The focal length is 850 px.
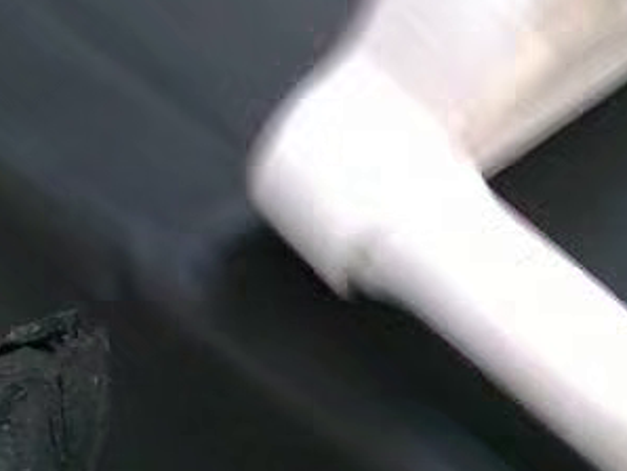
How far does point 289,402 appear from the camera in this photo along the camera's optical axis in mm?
173

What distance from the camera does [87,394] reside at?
9.5 centimetres

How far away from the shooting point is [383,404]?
0.574ft

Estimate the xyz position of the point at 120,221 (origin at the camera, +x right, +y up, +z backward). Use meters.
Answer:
(-0.044, 0.003, -0.194)

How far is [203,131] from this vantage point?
228 millimetres

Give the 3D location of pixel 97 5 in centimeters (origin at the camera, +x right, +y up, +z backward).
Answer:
(-6.5, 7.0, -25.9)

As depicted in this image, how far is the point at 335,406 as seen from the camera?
173 mm

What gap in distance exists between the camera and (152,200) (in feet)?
0.663

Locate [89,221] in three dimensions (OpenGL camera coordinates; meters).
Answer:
(-0.050, 0.003, -0.192)

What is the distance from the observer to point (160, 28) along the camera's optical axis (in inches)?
10.28

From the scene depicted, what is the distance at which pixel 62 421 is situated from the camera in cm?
8.6

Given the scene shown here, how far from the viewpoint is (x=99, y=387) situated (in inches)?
3.96
